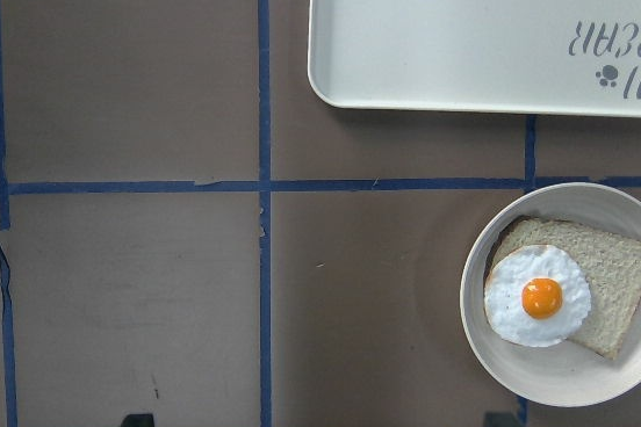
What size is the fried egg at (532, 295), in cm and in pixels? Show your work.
Real size ≈ 9.2 cm
Opposite edges: (484, 295), (590, 295)
Size in the image = 590 - 484 = 106 px
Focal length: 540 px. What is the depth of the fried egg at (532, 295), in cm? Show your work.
Depth = focal length · real size / size in the image = 540 · 9.2 / 106 = 46.9 cm
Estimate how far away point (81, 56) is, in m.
0.490
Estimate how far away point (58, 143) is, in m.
0.496
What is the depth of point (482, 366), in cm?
50.7
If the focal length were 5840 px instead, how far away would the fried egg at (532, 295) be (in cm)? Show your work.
Depth = focal length · real size / size in the image = 5840 · 9.2 / 106 = 506.9 cm
